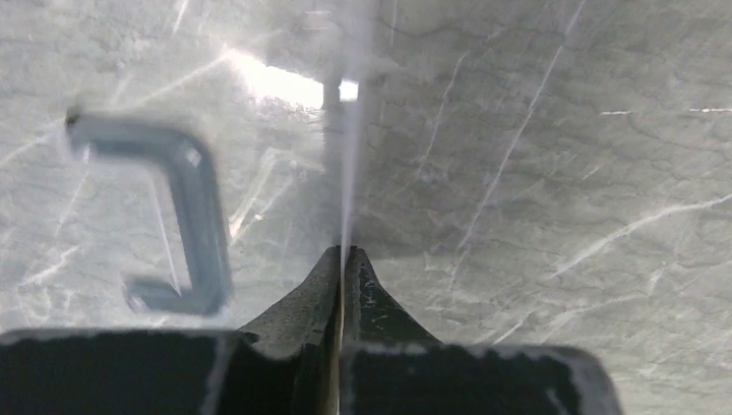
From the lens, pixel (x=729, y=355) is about 168mm away.
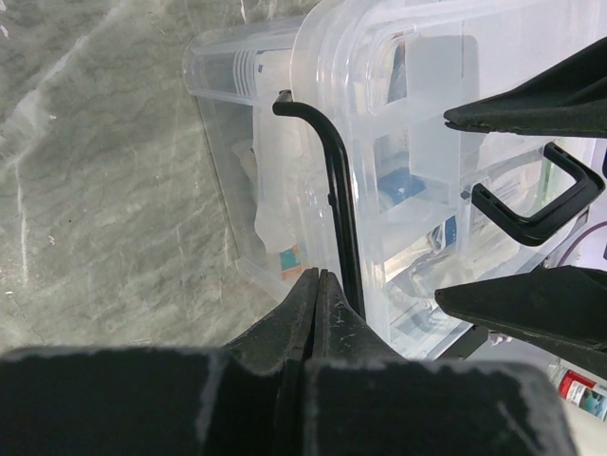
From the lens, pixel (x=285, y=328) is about 91mm away.
